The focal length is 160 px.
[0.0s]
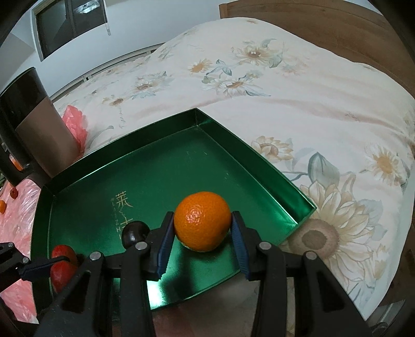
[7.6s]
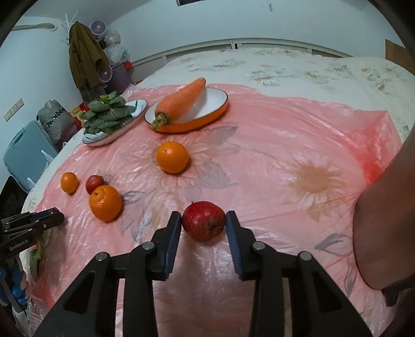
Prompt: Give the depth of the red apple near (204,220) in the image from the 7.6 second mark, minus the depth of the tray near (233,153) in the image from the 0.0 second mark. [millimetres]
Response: -82

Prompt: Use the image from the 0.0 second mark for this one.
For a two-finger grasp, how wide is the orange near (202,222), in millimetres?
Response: 39

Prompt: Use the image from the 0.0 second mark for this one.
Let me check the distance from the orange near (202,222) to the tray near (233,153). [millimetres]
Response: 116

